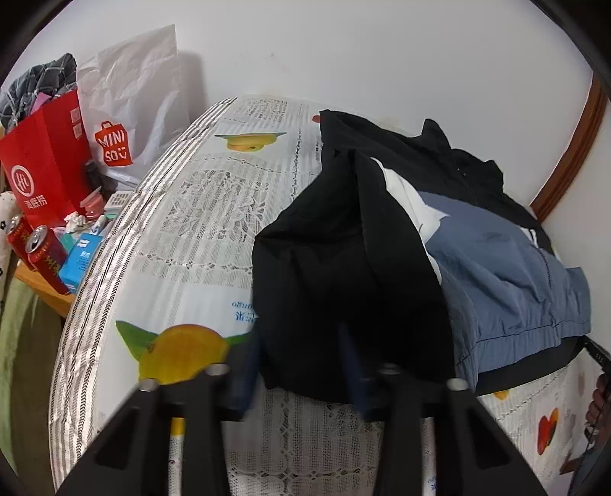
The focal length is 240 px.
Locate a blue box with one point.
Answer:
(80, 260)

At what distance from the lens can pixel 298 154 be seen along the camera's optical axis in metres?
0.241

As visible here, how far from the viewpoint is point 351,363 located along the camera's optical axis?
8.4cm

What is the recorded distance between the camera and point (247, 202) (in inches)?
7.15

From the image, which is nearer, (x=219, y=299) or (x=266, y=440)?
(x=266, y=440)

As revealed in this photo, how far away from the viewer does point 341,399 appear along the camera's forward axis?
0.356 ft

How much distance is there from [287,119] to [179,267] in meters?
0.278

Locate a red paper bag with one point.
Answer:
[42,153]

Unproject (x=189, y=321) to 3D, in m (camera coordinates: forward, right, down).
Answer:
(0.120, -0.064, 0.033)

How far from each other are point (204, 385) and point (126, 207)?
0.177 m

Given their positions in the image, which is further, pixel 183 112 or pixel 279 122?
pixel 183 112

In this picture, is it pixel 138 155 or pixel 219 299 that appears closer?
pixel 219 299

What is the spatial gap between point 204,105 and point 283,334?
487 millimetres

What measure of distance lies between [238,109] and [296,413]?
0.385 metres

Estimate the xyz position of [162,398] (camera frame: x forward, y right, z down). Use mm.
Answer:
(61, -48, 47)

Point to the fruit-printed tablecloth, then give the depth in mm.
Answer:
(198, 229), 157 mm

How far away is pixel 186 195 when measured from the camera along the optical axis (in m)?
0.174

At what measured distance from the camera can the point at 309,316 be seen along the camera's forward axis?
4.38 inches

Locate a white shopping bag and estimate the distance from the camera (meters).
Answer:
[130,107], 0.241 meters

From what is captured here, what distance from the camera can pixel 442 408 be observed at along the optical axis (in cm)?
5.8

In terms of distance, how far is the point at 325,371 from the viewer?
0.105 metres
